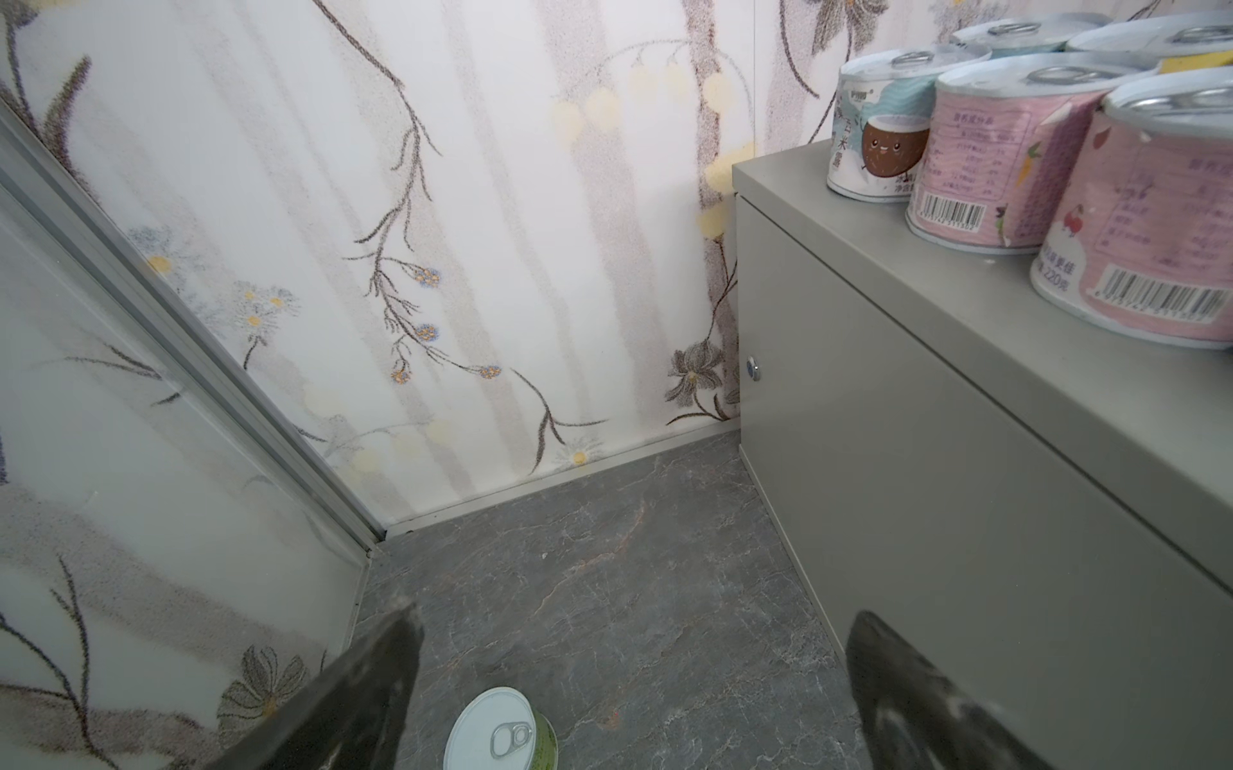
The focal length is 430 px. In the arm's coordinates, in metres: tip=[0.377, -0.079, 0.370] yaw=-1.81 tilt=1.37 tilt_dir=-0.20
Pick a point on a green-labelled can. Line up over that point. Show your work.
Green-labelled can: pixel (499, 730)
Spot straight below the gripper: below the image
Error right in the image ≈ -0.156 m
Error up in the image ≈ 0.067 m
Image right, in the arm's axes = (cos(yaw), sin(yaw)) = (cos(-1.81), sin(-1.81)) = (-0.237, -0.972)
Image up, in the arm's axes = (-sin(yaw), cos(yaw)) = (0.972, -0.237)
Move = error right × image right + error up × image up = -0.156 × (-0.237, -0.972) + 0.067 × (0.972, -0.237) = (0.102, 0.136) m
Target = tip + move = (0.377, -0.079) + (0.102, 0.136) = (0.479, 0.057) m
Distance to move = √(0.102² + 0.136²) = 0.170 m
Lined up already (within 0.02 m)? 0.170 ≥ 0.02, so no
